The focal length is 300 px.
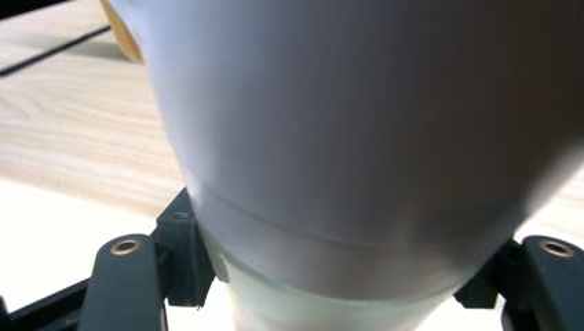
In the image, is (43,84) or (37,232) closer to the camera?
(37,232)

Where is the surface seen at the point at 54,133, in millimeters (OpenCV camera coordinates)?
(-181, -25, 227)

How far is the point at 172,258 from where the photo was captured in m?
0.07

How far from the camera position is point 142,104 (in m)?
0.26

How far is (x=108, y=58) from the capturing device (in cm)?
32.8

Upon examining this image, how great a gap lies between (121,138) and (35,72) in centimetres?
18.1

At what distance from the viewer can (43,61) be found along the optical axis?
32.5 cm

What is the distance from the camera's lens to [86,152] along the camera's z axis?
20.9 cm

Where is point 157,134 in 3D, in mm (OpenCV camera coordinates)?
(-99, -23, 222)

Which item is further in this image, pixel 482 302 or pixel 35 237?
pixel 35 237

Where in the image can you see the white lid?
[358,124]

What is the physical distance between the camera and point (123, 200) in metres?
0.18

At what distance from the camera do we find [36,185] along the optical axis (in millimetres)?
187

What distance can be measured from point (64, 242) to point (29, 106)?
17.2cm

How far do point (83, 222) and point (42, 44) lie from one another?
324 mm

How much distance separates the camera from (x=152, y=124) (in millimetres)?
231

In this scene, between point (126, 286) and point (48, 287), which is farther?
point (48, 287)

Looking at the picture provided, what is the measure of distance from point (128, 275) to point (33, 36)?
1.576 ft
